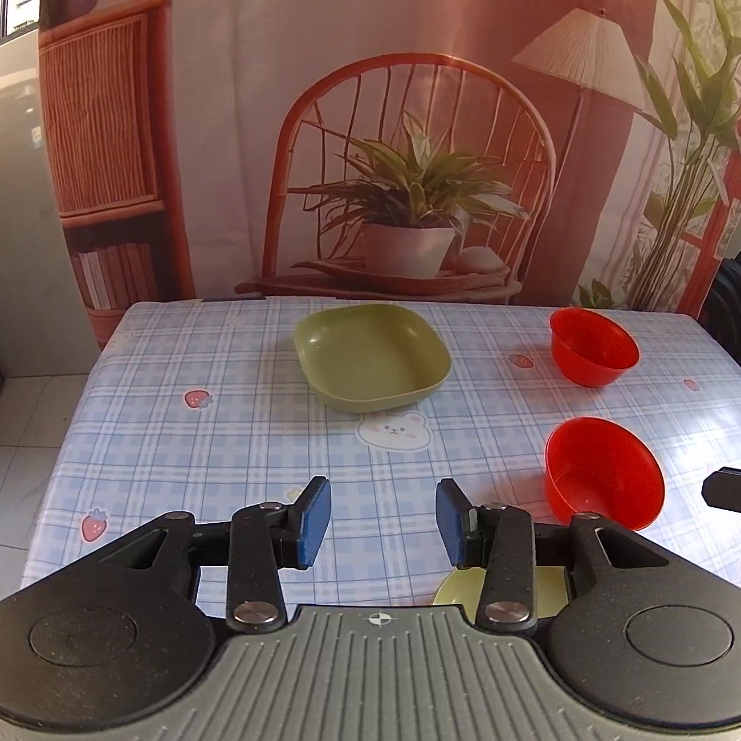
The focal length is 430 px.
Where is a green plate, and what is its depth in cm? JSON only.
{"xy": [371, 356], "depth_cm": 44.8}
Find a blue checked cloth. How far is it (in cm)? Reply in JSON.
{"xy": [143, 454], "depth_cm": 32.8}
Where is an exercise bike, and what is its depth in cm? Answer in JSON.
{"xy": [735, 292], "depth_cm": 72.3}
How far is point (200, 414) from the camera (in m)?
0.370
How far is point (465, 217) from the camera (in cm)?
57.7
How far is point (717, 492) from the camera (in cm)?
15.7
